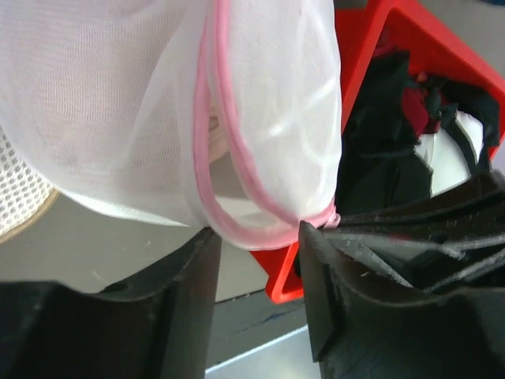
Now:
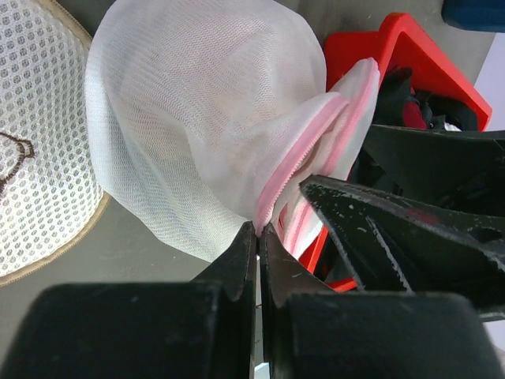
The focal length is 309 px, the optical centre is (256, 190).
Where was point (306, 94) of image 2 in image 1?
hidden
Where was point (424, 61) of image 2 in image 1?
[429, 42]
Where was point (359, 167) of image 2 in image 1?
[347, 158]
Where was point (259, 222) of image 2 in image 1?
moved
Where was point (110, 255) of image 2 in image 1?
[79, 236]
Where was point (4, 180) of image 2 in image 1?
out of view
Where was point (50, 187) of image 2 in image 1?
out of view
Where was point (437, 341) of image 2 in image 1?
on the gripper
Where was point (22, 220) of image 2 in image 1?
out of view
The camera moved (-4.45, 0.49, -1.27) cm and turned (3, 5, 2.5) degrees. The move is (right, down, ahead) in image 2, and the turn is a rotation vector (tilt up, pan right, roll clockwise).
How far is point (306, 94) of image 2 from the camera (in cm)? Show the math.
Same point in image 1: hidden, so can't triangulate
Estimated depth ≈ 17.5 cm
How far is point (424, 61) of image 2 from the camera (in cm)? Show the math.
Same point in image 1: (429, 42)
Lens distortion: small
Corrected for the turn = (429, 42) rotated by (-3, -5, -2.5) degrees = (386, 61)
Shift in x = 386 − 424 = -38 px
Pixels from centre = 386 − 256 = 130 px
Depth = (focal length × move right − pixels from centre × move ahead) ÷ shift = (309 × (-4.45) − 130 × (-1.27)) ÷ (-38) = (-1375.05 − (-165.1)) ÷ (-38) = -1209.95 ÷ (-38) = 31.8 cm
